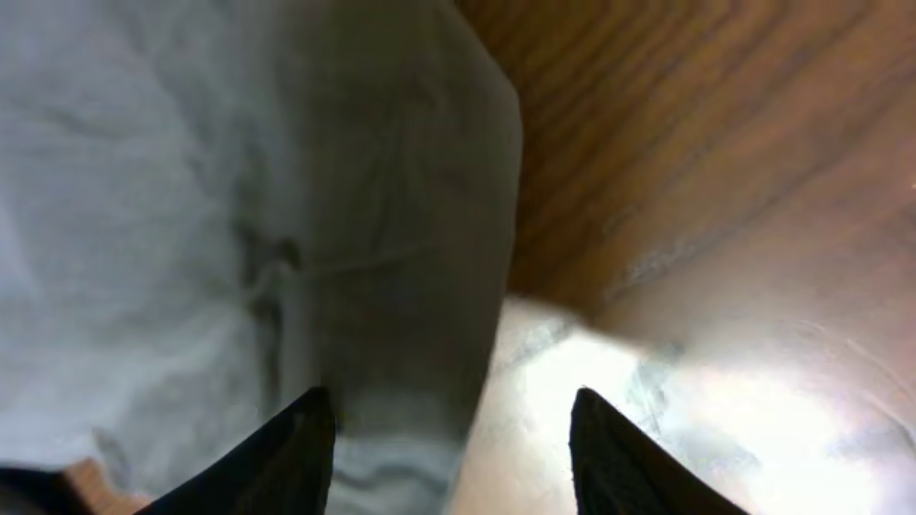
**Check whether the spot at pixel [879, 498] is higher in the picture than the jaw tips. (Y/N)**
N

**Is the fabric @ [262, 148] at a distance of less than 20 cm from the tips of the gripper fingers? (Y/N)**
Y

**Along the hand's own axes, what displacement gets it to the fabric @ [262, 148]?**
left by 5.2 cm, up by 4.5 cm, forward by 5.5 cm

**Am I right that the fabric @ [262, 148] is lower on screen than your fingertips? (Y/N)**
N

